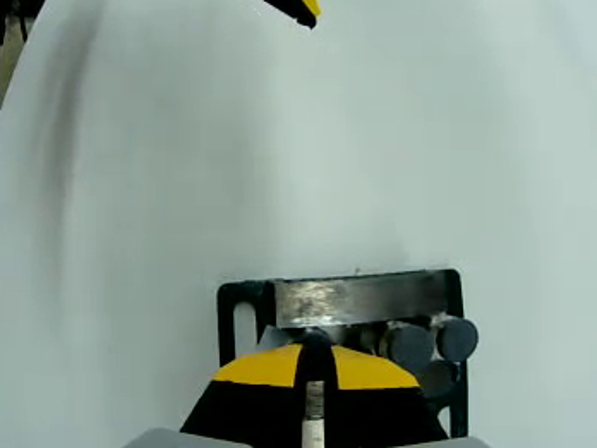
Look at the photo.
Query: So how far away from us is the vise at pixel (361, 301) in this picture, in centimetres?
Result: The camera is 15 centimetres from the vise at pixel (361, 301).
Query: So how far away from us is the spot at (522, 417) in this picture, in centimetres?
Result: The camera is 19 centimetres from the spot at (522, 417).
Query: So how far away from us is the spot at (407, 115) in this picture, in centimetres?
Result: The camera is 22 centimetres from the spot at (407, 115).
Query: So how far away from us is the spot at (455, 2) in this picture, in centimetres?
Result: The camera is 25 centimetres from the spot at (455, 2).
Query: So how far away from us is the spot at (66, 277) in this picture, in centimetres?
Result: The camera is 18 centimetres from the spot at (66, 277).
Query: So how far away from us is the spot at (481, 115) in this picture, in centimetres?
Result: The camera is 23 centimetres from the spot at (481, 115).
